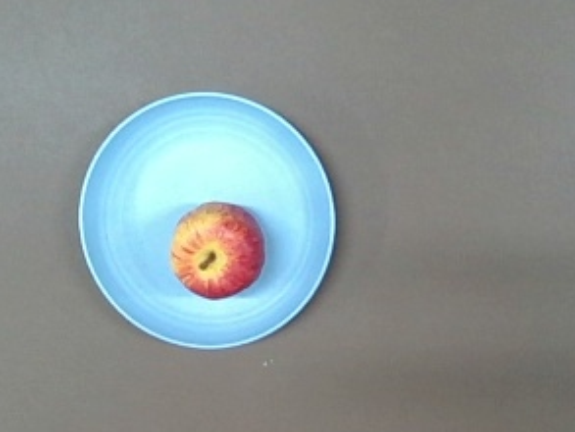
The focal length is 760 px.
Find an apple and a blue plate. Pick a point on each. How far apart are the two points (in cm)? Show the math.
Apple: pixel (216, 244), depth ≈ 55.6 cm
Blue plate: pixel (191, 150), depth ≈ 59.8 cm
Difference in the image plane ≈ 8.2 cm
Depth difference = 59.8 − 55.6 = 4.2 cm
Straight-line distance = √(difference in the image plane² + depth difference²) = √(8.2² + 4.2²) = 9.2 cm
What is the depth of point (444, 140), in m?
0.605
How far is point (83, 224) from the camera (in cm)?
59.3
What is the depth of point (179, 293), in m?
0.621
